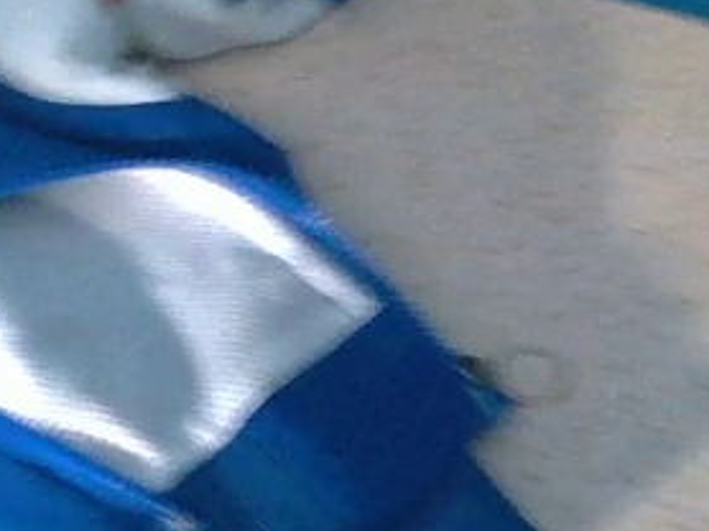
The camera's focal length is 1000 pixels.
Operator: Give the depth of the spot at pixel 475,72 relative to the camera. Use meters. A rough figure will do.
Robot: Close to 0.37 m.
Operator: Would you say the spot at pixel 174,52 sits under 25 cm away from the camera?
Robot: no
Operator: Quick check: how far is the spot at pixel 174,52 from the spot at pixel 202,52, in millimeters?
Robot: I'd say 11 mm.
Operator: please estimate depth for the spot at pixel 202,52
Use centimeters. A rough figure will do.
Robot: It's roughly 37 cm from the lens.
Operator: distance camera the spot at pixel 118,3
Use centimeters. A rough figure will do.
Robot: 34 cm or so.
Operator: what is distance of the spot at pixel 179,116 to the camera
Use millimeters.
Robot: Roughly 296 mm.
